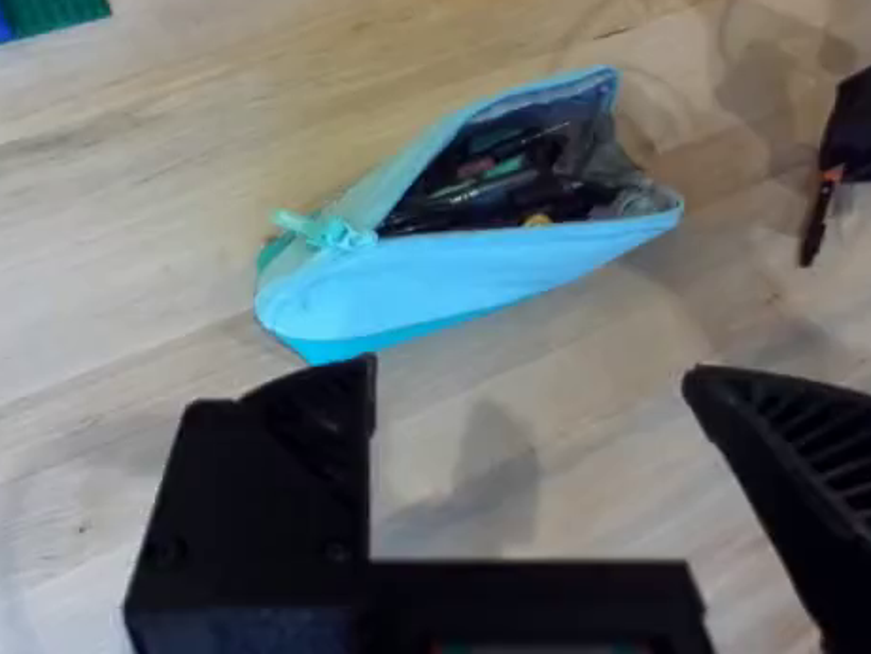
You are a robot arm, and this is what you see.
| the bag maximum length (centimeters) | 23.0 |
